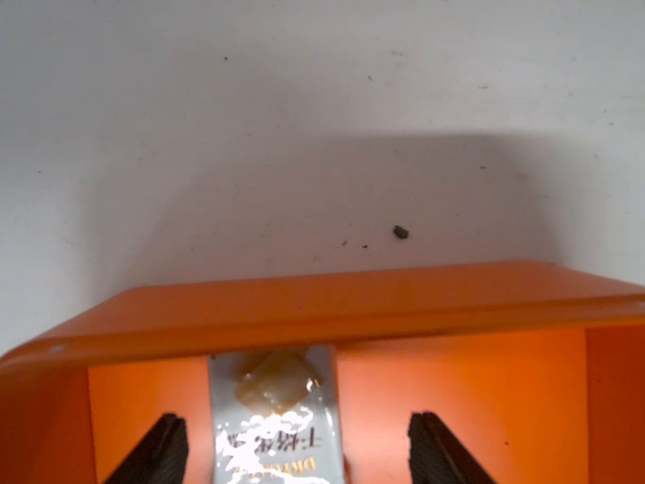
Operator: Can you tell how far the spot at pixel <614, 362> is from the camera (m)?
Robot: 0.126 m
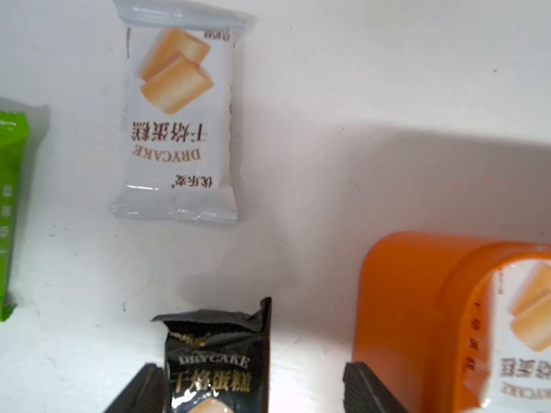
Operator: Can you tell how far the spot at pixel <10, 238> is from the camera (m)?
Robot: 0.116 m
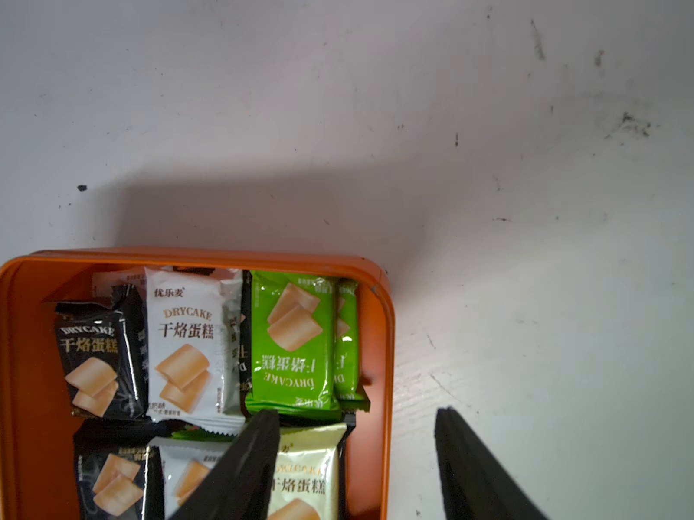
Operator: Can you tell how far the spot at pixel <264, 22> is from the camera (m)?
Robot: 0.170 m
